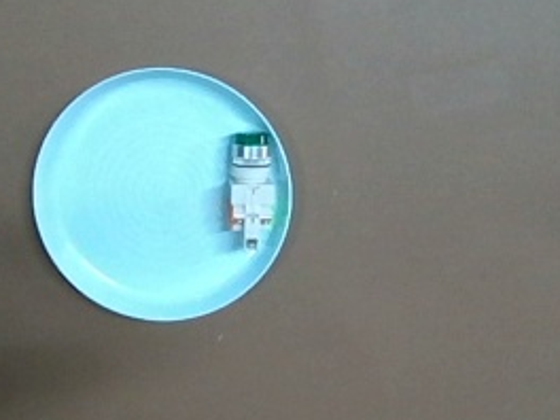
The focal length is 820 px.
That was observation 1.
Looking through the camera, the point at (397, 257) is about 62.5cm away.
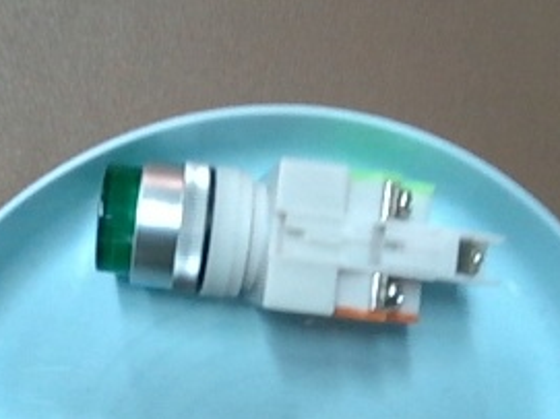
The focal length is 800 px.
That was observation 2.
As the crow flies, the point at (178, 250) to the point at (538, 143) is 10.0cm.
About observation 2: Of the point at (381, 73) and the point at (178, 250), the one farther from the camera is the point at (381, 73).
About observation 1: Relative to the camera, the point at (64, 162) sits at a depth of 58.5cm.
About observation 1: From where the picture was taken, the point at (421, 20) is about 58.8cm away.
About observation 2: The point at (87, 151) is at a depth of 17.0cm.
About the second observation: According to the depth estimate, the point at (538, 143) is 20.8cm from the camera.
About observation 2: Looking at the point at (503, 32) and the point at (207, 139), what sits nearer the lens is the point at (207, 139).
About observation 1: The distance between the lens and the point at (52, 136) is 57.2cm.
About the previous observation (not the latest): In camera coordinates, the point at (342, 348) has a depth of 63.8cm.
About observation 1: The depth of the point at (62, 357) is 62.0cm.
